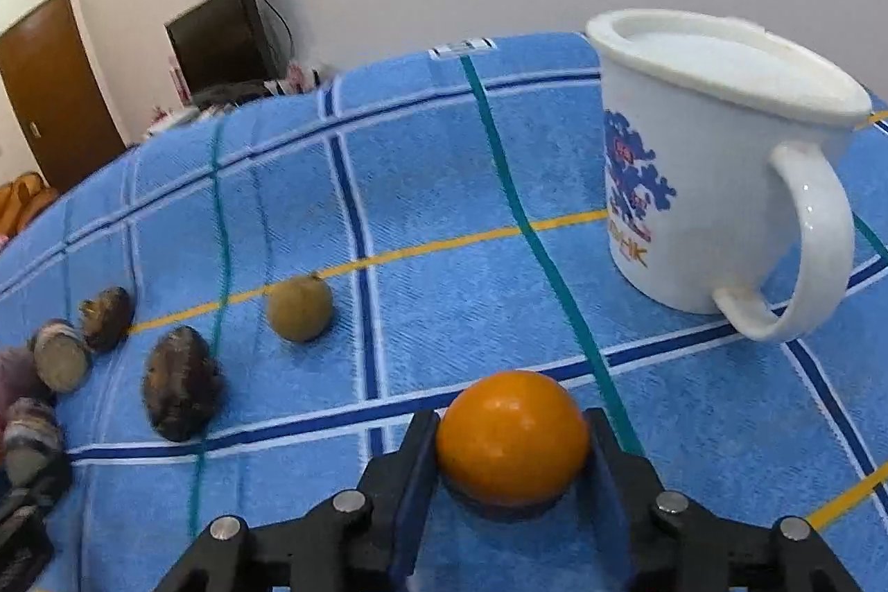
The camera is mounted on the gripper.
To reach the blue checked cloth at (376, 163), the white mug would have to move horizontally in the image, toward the left.
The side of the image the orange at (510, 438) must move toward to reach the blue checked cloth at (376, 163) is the left.
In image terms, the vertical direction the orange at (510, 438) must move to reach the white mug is up.
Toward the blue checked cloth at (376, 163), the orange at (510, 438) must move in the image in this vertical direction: up.
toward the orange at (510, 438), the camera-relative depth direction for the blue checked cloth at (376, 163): closer
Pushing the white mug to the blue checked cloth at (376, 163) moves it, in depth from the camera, farther
